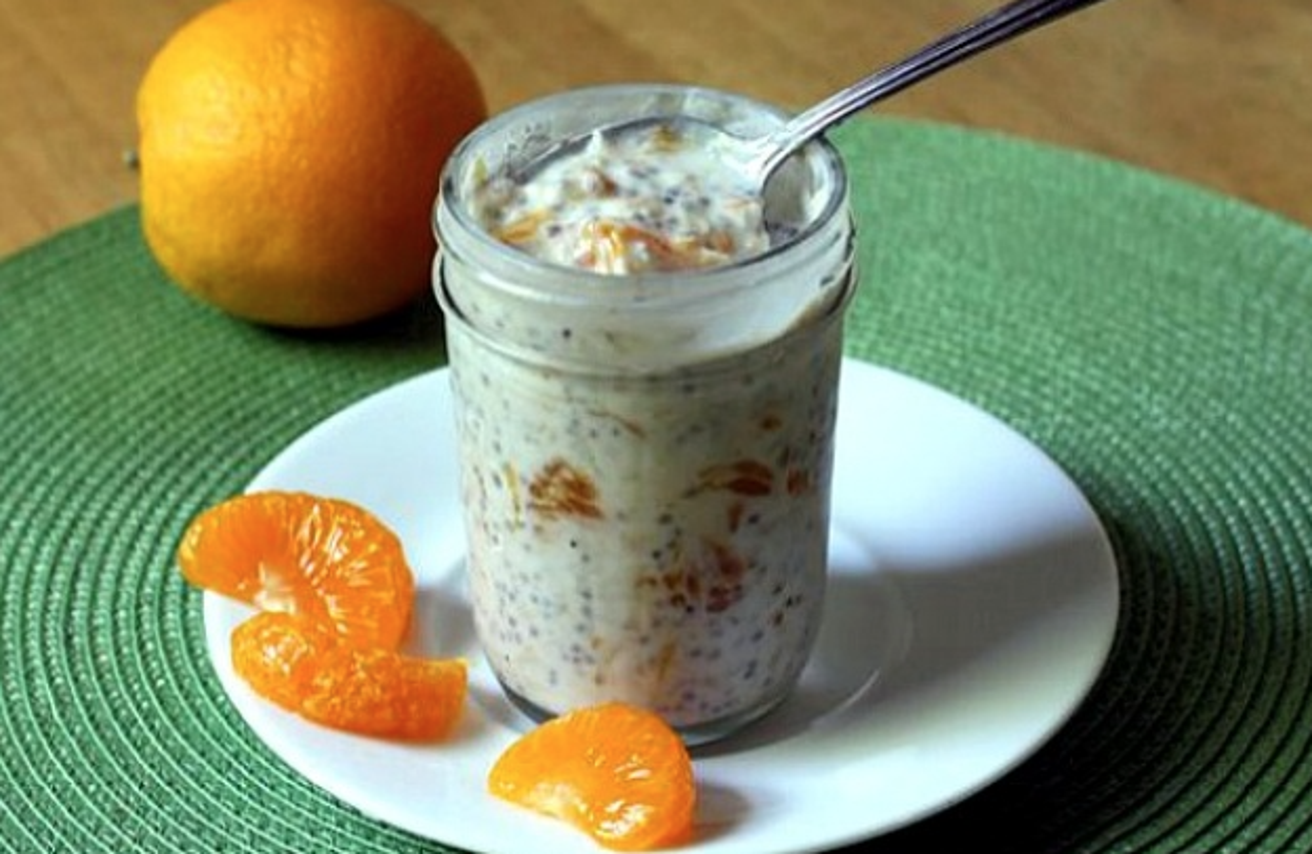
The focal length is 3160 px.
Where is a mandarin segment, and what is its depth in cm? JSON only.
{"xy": [347, 680], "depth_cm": 56.7}
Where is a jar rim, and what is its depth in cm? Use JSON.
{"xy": [646, 280], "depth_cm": 52.4}
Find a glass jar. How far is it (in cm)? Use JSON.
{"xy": [648, 440], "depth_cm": 54.5}
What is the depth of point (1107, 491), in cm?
66.5
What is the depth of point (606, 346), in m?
0.53
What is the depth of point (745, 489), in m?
0.56
